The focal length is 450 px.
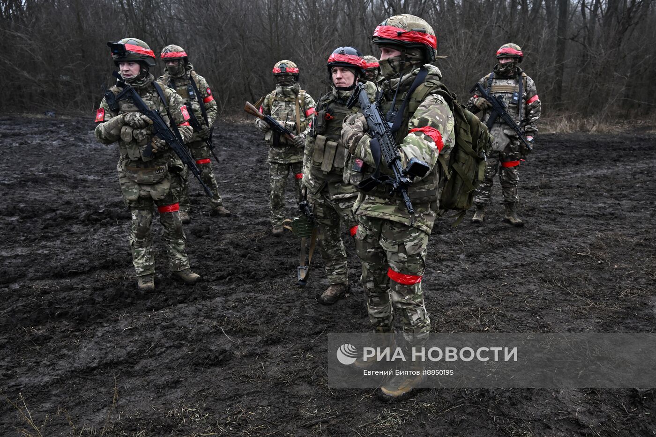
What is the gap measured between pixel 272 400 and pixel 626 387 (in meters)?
2.43

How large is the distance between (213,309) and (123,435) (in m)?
1.58

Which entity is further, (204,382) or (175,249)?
(175,249)

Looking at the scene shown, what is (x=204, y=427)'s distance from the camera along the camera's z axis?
2809 mm

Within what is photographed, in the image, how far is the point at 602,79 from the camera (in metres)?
16.6

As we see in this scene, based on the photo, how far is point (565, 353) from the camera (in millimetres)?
3516

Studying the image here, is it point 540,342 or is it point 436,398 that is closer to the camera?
point 436,398

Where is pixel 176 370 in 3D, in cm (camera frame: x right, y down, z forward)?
(-113, 113, 338)

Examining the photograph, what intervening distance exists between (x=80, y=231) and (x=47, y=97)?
1554cm

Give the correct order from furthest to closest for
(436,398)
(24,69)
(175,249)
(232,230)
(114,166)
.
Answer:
(24,69)
(114,166)
(232,230)
(175,249)
(436,398)

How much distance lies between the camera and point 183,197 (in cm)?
642

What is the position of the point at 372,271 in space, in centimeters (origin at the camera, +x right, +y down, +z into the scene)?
(31, 37, 313)

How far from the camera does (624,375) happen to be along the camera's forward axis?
3252 mm

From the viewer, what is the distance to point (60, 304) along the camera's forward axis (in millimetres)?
4266

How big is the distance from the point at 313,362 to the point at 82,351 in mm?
1845

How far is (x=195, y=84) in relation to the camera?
6.62 metres

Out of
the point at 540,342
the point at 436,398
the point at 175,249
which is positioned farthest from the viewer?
the point at 175,249

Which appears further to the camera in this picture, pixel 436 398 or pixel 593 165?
pixel 593 165

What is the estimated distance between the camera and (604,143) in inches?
489

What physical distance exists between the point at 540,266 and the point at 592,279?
537 millimetres

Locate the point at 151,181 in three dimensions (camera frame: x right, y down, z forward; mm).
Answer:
(-1697, -352, 4375)

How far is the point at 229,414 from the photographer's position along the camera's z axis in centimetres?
293

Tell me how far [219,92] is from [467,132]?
17396 millimetres
